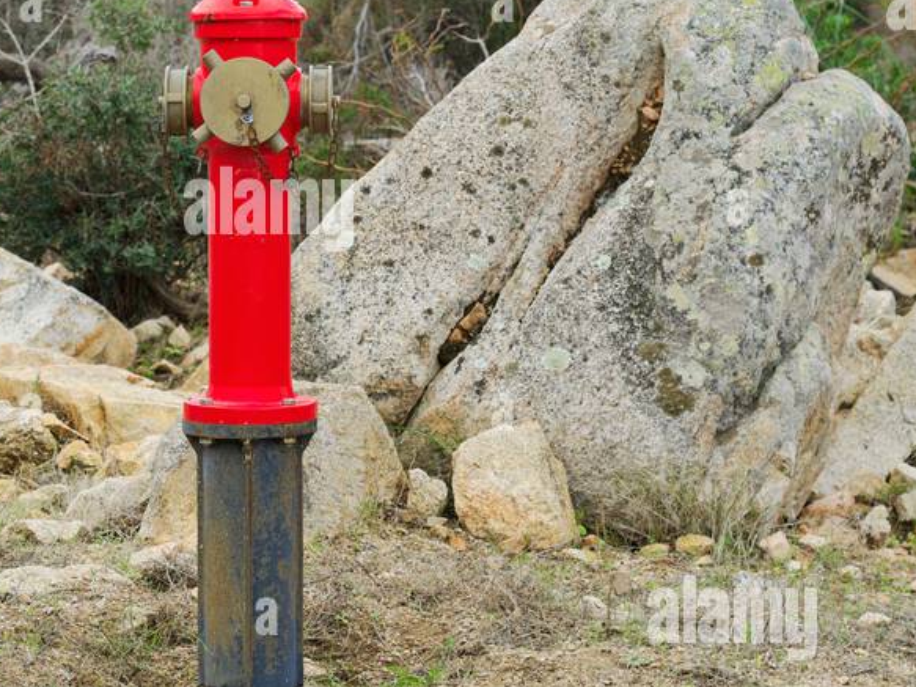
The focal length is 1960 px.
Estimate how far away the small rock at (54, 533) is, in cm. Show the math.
Endpoints: (13, 531), (87, 531)
Physical span ≈ 20.5 cm
Span in the image = 87 - 13 = 74 px
Depth = focal length · physical span / span in the image = 1960 · 20.5 / 74 = 543.0 cm
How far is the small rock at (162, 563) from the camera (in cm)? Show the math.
Endpoints: (128, 563), (197, 563)
Physical span ≈ 17.2 cm
Span in the image = 197 - 128 = 69 px
Depth = focal length · physical span / span in the image = 1960 · 17.2 / 69 = 488.6 cm
